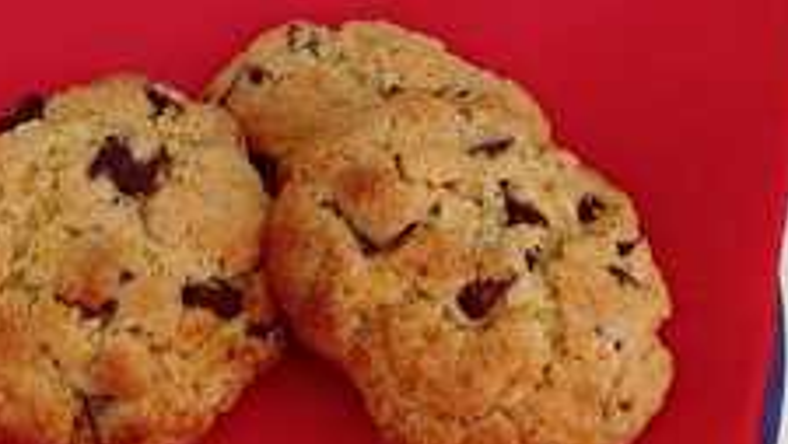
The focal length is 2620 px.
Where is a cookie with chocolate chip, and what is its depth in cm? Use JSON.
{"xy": [474, 288], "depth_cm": 40.9}
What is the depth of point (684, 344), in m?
0.419
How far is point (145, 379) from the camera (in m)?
0.413
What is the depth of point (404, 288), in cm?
41.2
